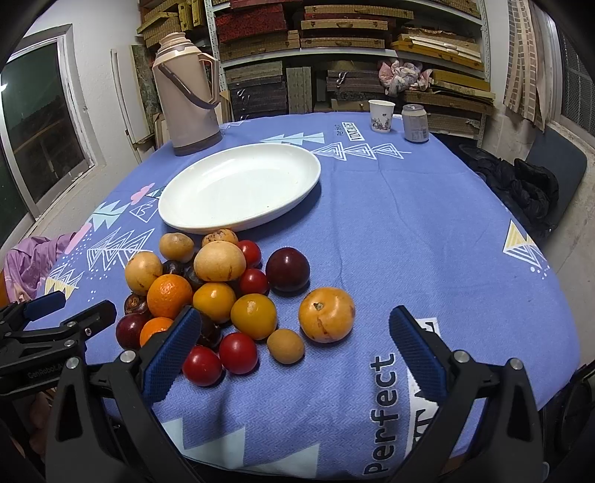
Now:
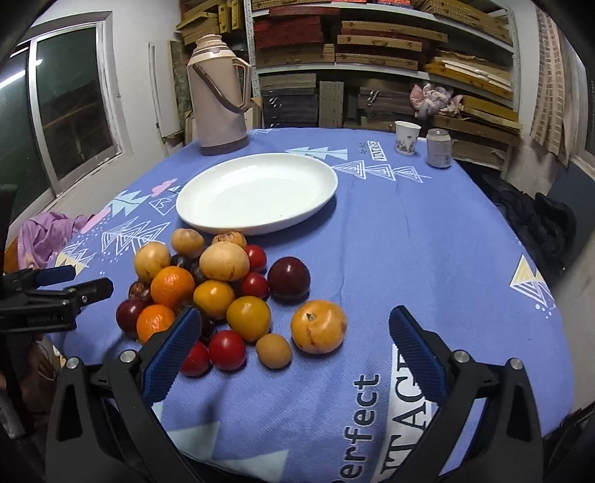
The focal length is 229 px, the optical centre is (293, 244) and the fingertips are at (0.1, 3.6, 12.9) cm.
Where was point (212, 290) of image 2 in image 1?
[211, 293]
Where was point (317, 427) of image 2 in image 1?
[344, 416]
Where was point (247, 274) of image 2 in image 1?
[245, 271]
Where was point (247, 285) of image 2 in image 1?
[246, 282]
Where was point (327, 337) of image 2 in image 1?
[338, 324]
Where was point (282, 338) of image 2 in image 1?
[292, 331]
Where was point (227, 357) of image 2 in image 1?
[239, 360]
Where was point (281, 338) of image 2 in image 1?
[291, 332]
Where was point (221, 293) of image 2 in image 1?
[221, 295]
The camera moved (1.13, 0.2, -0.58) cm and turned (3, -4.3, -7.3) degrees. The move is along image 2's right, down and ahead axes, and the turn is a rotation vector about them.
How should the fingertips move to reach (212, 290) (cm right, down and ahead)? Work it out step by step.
Same point in image 1: (211, 293)
Lens distortion: small
Without the rotation = (211, 293) rotated by (-3, 4.3, 7.3) degrees = (223, 295)
Parallax in x = 223 - 212 = 11 px
Pixels from centre = 223 - 293 = -70 px
Depth = (focal length * move right - pixels from centre * move ahead) / parallax = (229 * 1.13 - (-70) * (-0.58)) / 11 = (258.77 - 40.6) / 11 = 218.17 / 11 = 19.8 cm
Right of the camera ~ -7.5 cm
Down from the camera ~ 4.2 cm
Offset = (right, down, depth) - fingertips = (-7.5, 4.2, 19.8) - (0.1, 3.6, 12.9) = (-7.6, 0.6, 6.9) cm
Between the fingers? no
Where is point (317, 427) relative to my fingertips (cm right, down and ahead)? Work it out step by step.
Same point in image 1: (344, 416)
Lens distortion: large, but it has little effect on this depth
Without the rotation = (344, 416) rotated by (-3, 4.3, 7.3) degrees = (340, 445)
Parallax in x = 340 - 317 = 23 px
Pixels from centre = 340 - 293 = 47 px
Depth = (focal length * move right - pixels from centre * move ahead) / parallax = (229 * 1.13 - 47 * (-0.58)) / 23 = (258.77 - (-27.26)) / 23 = 286.03 / 23 = 12.4 cm
Right of the camera ~ 1.7 cm
Down from the camera ~ 13.1 cm
Offset = (right, down, depth) - fingertips = (1.7, 13.1, 12.4) - (0.1, 3.6, 12.9) = (1.6, 9.5, -0.5) cm
Between the fingers? no
